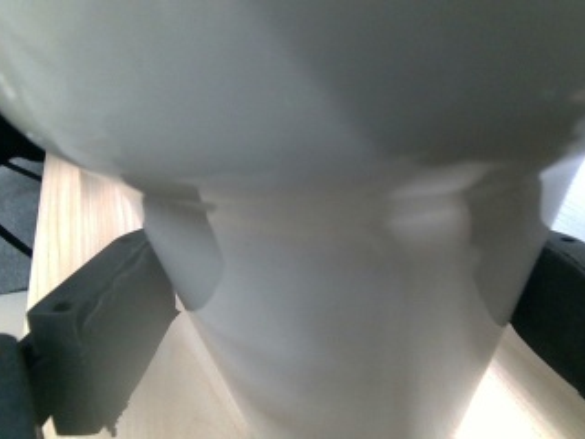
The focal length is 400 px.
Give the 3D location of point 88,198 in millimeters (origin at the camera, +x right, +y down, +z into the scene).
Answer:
(-148, -15, 292)

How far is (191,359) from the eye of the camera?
0.595 ft

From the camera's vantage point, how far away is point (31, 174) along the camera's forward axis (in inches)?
59.43

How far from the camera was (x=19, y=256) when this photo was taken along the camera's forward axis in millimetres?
1340

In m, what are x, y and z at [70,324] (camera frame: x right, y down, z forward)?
(-0.035, 0.017, 0.064)

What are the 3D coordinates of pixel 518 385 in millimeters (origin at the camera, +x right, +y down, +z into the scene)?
(89, 65, 154)

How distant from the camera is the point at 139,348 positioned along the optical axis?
0.264 feet

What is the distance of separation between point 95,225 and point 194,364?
0.453 feet

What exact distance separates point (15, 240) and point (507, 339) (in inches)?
23.82

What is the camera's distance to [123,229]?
0.260 meters

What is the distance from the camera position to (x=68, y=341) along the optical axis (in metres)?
0.064

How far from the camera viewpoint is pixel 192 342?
0.616ft

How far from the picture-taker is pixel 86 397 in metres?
0.068

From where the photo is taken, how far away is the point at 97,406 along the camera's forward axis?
0.070 metres
